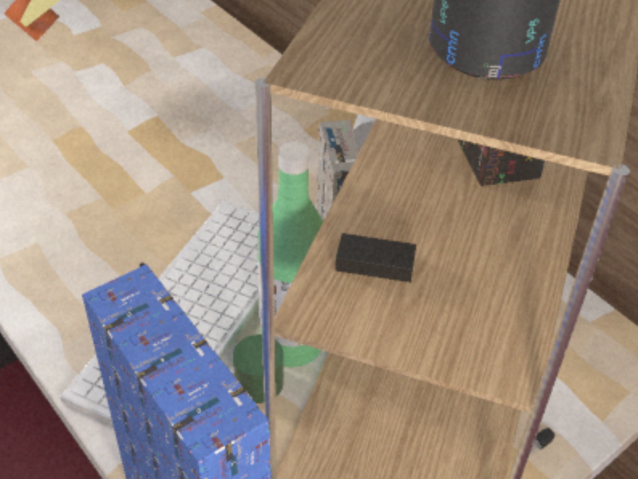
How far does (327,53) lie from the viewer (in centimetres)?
60.6

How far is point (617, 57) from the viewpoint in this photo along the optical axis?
0.614 meters

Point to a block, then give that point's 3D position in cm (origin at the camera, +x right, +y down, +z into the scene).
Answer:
[375, 257], at (5.1, 1.7, 80.0)

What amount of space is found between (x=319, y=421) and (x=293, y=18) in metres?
0.923

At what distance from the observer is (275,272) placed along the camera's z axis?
37.30 inches

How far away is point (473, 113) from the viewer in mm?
564

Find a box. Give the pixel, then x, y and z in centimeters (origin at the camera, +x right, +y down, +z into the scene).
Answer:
[187,444], at (-9.2, 14.3, 63.6)

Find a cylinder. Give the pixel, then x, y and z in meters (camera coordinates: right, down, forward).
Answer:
(36,24), at (-0.372, -0.283, 1.180)

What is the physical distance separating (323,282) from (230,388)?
168 millimetres

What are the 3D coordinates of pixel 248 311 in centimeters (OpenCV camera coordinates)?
(-8.6, 8.7, 110.0)

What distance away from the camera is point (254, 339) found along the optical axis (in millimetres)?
1021

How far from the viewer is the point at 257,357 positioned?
1.003 metres

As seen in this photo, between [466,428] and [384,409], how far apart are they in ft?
0.308

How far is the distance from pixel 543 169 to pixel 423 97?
0.383 meters

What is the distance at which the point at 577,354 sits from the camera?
1.082 m

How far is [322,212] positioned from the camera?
116.5 centimetres

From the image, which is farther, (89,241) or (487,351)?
(89,241)

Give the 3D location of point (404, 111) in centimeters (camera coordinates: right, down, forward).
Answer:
(5.4, -8.1, 56.3)
